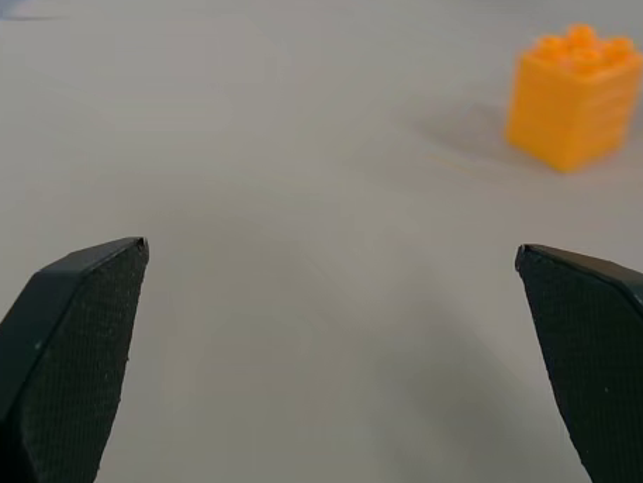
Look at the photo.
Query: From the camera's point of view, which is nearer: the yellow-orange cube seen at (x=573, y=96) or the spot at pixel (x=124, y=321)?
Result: The spot at pixel (x=124, y=321) is closest.
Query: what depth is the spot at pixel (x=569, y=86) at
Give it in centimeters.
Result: Roughly 19 centimeters.
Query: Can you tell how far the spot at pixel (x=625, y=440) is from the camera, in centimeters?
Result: It's 7 centimeters away.
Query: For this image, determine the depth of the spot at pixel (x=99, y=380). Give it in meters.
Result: I'd say 0.08 meters.
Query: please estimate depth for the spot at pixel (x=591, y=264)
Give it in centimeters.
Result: Roughly 9 centimeters.
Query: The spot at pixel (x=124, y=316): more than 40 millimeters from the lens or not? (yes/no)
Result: yes
